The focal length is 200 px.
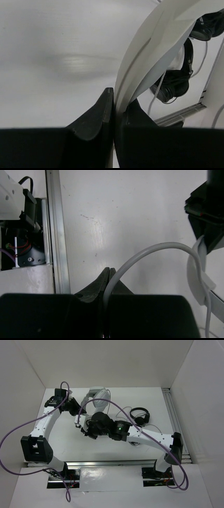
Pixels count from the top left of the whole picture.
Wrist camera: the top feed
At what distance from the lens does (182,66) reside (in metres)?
0.54

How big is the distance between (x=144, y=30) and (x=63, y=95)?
11.38 inches

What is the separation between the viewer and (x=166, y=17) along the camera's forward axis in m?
0.09

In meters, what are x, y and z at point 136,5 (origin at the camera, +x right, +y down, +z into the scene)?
(0.046, -0.148, 0.376)

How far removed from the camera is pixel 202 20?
45.6cm

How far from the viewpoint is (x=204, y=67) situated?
2.265 ft

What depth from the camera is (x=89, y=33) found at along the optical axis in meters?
0.34

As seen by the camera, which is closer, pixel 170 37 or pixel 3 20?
pixel 170 37

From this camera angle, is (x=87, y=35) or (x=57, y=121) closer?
(x=87, y=35)

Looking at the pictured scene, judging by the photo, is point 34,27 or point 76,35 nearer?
point 34,27

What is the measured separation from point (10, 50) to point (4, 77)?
40 mm

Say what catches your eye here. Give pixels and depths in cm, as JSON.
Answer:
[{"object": "headband", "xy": [181, 12], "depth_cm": 8.4}]

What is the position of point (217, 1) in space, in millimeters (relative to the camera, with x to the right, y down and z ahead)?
(44, -34, 79)

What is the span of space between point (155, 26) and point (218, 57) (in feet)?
2.52

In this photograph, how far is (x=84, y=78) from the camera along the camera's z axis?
0.38m

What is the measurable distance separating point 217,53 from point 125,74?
29.34 inches

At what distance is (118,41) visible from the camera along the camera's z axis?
0.39 m

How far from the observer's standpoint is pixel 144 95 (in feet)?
1.73
